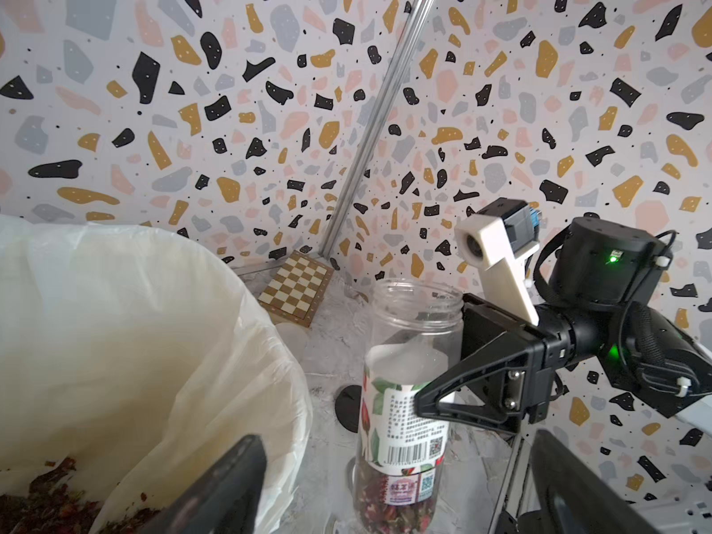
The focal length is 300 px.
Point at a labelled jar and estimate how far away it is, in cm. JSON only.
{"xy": [406, 333], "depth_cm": 20.2}
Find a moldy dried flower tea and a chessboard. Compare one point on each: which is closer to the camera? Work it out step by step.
Moldy dried flower tea: at (393, 504), depth ≈ 20.1 cm
Chessboard: at (296, 289), depth ≈ 70.3 cm
Depths: 20.1 < 70.3
Closer to the camera: moldy dried flower tea
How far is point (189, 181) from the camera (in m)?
0.532
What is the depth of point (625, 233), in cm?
23.7
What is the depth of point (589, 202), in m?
0.603
